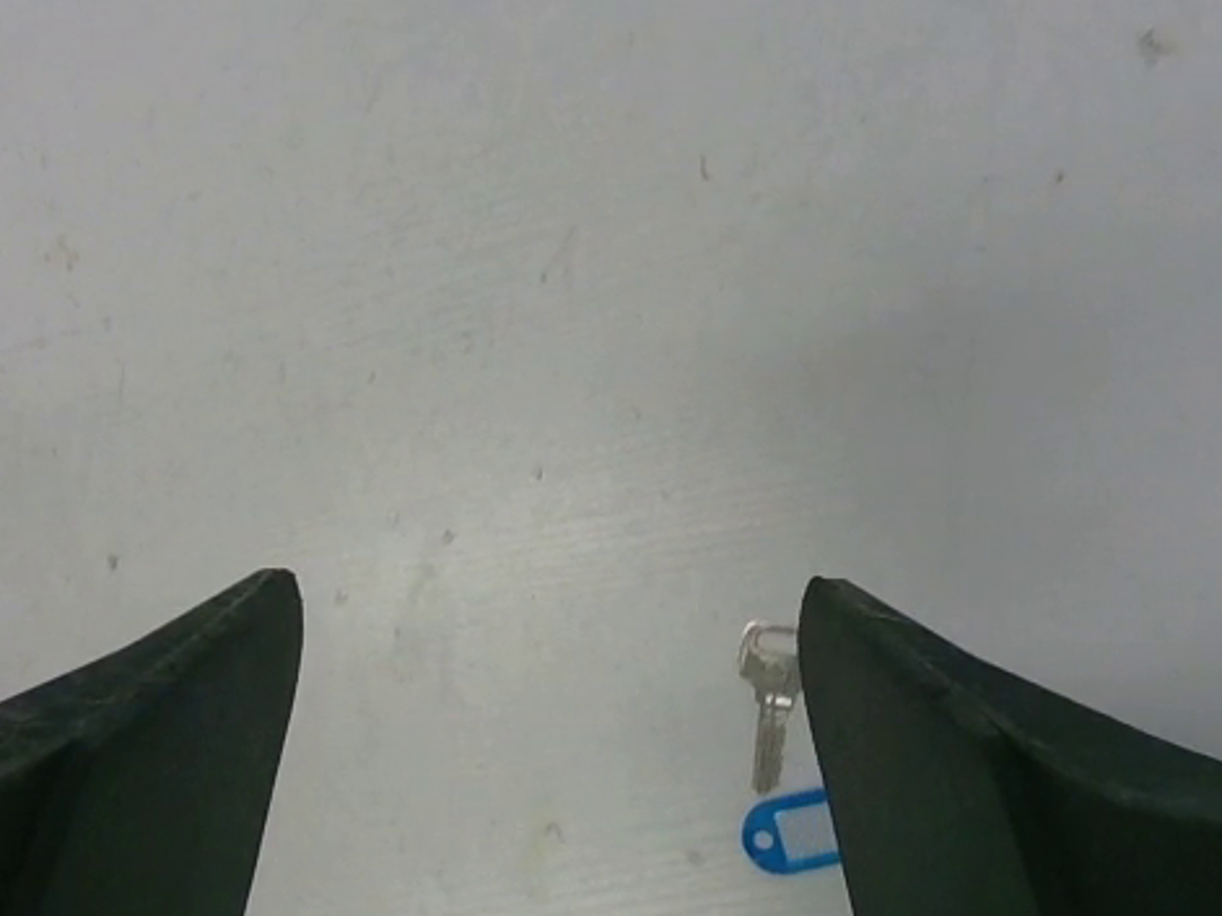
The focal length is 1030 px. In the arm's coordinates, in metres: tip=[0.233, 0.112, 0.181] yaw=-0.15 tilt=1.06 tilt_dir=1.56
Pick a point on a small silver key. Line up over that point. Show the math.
Small silver key: pixel (766, 668)
Spot straight below the gripper: (698, 626)
Offset right in the image ~ 0.021 m
Offset up in the image ~ -0.013 m
Image right, in the arm's axes = (cos(yaw), sin(yaw)) = (cos(-0.15), sin(-0.15)) = (0.989, -0.149)
Image up, in the arm's axes = (-sin(yaw), cos(yaw)) = (0.149, 0.989)
Move = offset right * image right + offset up * image up = 0.021 * (0.989, -0.149) + (-0.013) * (0.149, 0.989) = (0.019, -0.016) m
Target = tip + move = (0.233, 0.112) + (0.019, -0.016) = (0.252, 0.096) m
Length of the move = sqrt(0.019**2 + (-0.016)**2) = 0.025 m
Lined up before the move (within 0.02 m)? 0.025 >= 0.02, so no
